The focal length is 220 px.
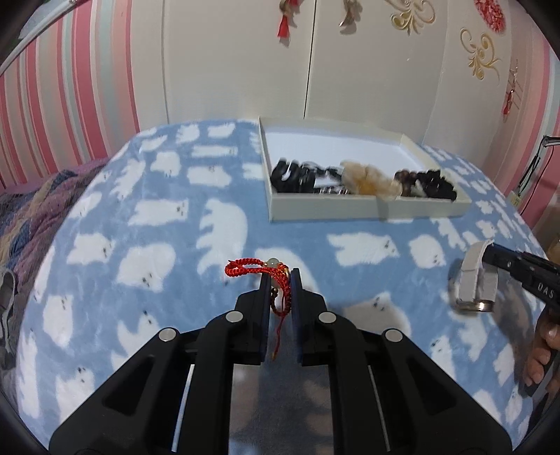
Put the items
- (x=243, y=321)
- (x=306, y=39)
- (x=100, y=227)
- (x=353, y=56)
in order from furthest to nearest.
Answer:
(x=353, y=56)
(x=306, y=39)
(x=100, y=227)
(x=243, y=321)

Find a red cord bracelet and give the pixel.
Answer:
(277, 277)

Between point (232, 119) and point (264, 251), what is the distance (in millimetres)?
350

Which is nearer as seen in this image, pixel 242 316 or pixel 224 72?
pixel 242 316

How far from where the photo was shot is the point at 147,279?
0.155m

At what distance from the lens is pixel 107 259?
160 millimetres

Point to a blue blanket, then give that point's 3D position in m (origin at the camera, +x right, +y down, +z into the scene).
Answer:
(175,245), at (-0.097, 0.021, 0.185)

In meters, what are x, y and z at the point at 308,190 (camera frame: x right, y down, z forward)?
(0.030, -0.034, 0.221)

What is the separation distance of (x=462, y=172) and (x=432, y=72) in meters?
0.292

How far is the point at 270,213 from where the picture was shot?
0.215m

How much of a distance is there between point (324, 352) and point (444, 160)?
0.605 meters

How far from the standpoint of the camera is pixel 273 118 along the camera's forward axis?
0.367 m

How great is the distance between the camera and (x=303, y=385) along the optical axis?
0.371ft

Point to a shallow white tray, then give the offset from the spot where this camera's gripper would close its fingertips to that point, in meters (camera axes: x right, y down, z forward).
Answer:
[333, 210], offset (0.056, -0.048, 0.088)

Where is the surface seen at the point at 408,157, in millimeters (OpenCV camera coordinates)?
(284, -145, 397)

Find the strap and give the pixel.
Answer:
[473, 277]

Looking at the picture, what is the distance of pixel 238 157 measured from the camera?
12.08 inches

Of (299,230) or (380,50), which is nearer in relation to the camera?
(299,230)

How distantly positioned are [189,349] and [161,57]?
511mm

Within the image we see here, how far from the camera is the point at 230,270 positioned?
12.9 cm

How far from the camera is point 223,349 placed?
6.1 centimetres
